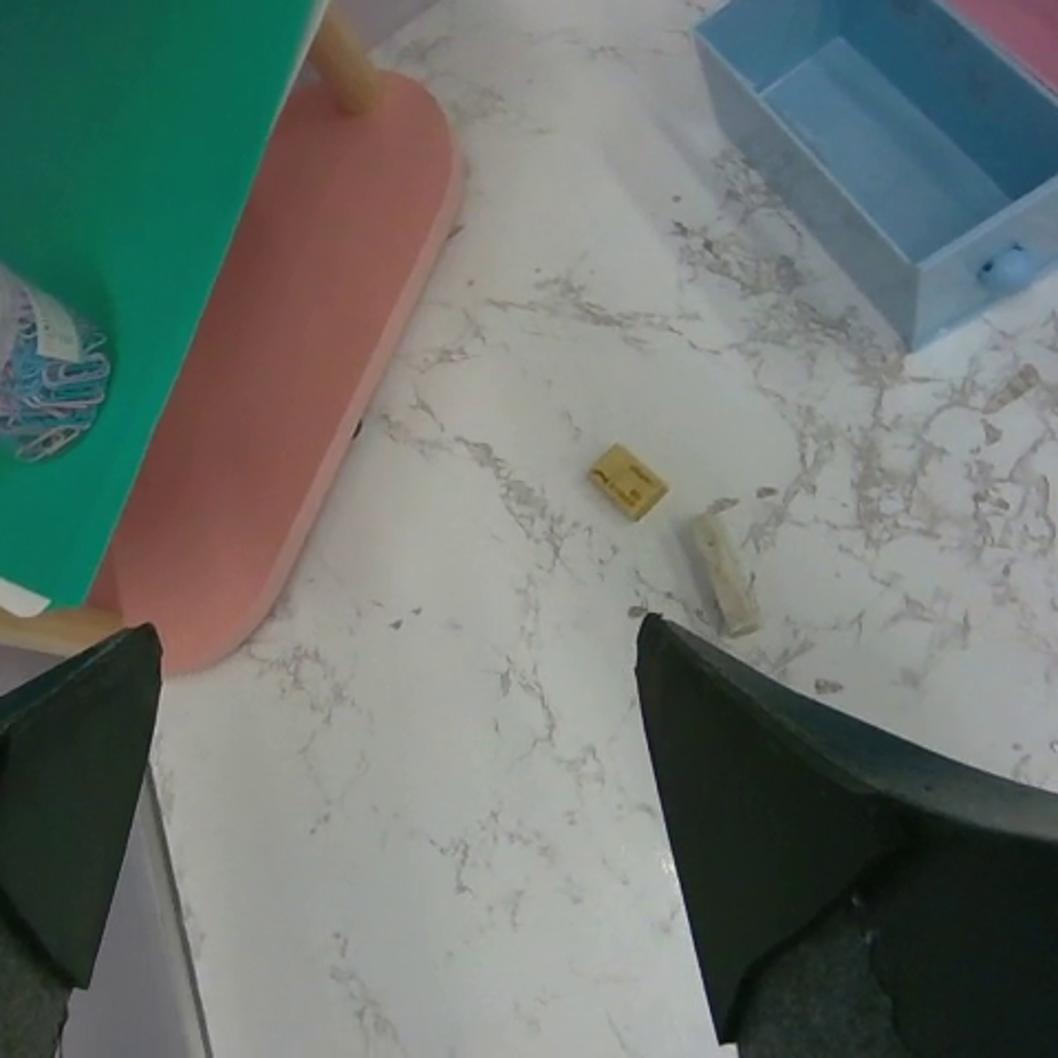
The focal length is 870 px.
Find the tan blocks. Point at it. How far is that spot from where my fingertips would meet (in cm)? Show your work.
Where the fingertips would meet: at (395, 640), depth ≈ 14.9 cm
Tan blocks: at (631, 481), depth ≈ 41.1 cm
Forward = object depth − fingertip depth = 41.1 − 14.9 = 26.2 cm
Right of the fingertips ≈ 10.9 cm
Down from the fingertips ≈ -4.3 cm
Straight-line distance = √(forward² + right² + down²) = √(26.2² + 10.9² + (-4.3)²) = 28.7 cm
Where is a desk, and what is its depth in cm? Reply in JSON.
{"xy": [525, 838], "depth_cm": 40.1}
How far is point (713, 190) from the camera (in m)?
0.445
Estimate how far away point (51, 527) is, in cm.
30.3
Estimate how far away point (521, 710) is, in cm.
41.7
